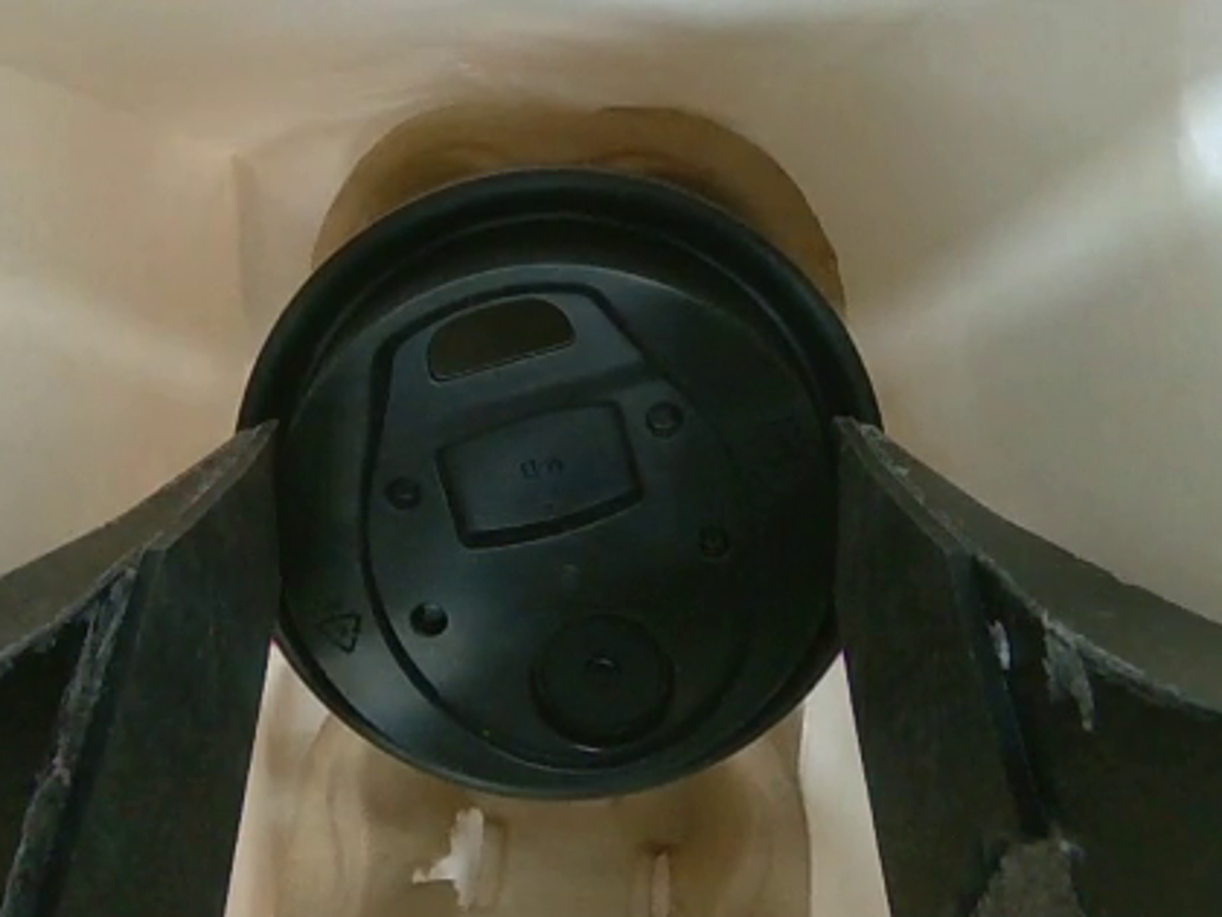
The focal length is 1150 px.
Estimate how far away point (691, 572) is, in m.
0.141
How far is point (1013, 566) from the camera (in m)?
0.095
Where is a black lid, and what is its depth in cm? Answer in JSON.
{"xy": [554, 394], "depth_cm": 14.2}
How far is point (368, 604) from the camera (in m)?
0.143
